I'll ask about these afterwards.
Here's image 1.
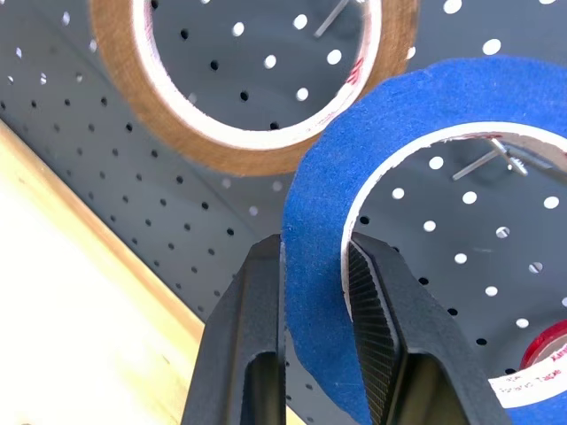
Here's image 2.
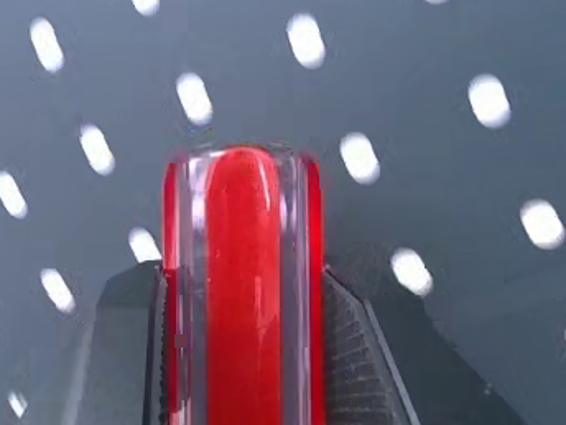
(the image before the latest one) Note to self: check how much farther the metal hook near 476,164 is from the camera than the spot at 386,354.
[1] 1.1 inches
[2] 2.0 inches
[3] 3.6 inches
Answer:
[3] 3.6 inches
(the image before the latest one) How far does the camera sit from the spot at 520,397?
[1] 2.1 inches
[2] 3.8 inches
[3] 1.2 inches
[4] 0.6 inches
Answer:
[2] 3.8 inches
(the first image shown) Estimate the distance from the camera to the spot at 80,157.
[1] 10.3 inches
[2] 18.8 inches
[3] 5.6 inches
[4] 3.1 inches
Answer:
[1] 10.3 inches
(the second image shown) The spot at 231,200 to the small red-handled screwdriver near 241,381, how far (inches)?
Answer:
0.9 inches
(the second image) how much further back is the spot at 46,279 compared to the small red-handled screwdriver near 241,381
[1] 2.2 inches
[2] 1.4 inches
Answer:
[1] 2.2 inches
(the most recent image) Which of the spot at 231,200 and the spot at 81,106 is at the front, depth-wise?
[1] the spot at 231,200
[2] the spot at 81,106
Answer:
[1] the spot at 231,200
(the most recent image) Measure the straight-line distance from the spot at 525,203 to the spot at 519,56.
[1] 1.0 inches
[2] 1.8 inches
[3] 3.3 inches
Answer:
[1] 1.0 inches
